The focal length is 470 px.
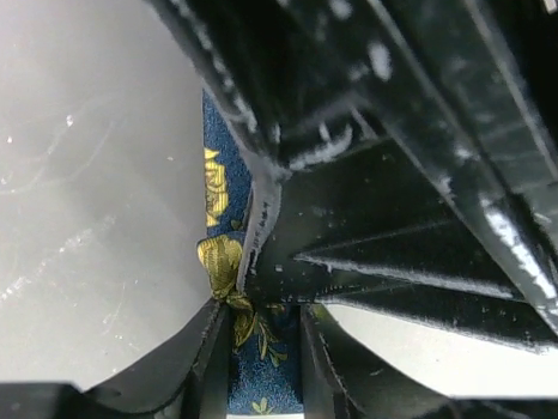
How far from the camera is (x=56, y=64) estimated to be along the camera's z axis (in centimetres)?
12.9

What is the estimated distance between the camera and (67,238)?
0.141 metres

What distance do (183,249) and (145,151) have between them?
3.2 cm

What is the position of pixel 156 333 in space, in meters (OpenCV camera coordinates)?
(-0.041, 0.041, 0.151)

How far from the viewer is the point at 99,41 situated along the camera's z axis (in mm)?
129

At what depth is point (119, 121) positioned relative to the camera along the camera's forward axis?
135mm

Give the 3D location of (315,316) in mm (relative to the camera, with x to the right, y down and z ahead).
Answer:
(9, 27, 116)

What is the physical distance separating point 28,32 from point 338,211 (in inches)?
4.03

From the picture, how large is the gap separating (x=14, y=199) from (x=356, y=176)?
111mm

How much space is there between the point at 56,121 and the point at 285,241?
82 mm

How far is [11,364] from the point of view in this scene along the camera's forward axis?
5.84 inches

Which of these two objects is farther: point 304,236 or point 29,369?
point 29,369

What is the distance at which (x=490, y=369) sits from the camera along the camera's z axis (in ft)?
0.551

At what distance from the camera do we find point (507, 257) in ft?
0.217

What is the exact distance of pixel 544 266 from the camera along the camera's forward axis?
0.223 feet

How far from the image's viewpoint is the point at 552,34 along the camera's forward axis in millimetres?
60

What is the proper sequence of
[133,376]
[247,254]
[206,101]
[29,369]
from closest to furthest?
1. [133,376]
2. [247,254]
3. [206,101]
4. [29,369]

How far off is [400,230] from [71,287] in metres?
0.108

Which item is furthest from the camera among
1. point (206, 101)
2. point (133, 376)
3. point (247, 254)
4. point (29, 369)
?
point (29, 369)

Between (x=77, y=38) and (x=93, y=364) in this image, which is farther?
(x=93, y=364)

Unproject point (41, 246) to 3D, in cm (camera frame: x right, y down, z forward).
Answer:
(-7.3, 1.1, 14.0)
